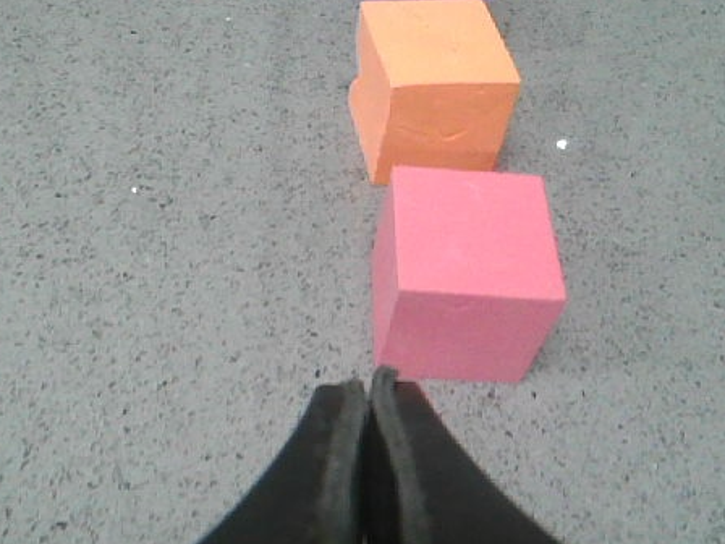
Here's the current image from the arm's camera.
<question>Identify whichever of the spot at <68, 73> and the spot at <400, 337> lies farther from the camera. Reply in plain English.</question>
<answer>The spot at <68, 73> is the farther one.</answer>
<question>Determine whether the spot at <123, 62> is positioned at a distance of less than 0.9 metres from the camera. Reply YES or NO.</question>
<answer>YES</answer>
<question>What depth would a depth sensor at the camera report for the spot at <719, 454>? Reply in plain English.</question>
<answer>Around 0.311 metres.</answer>
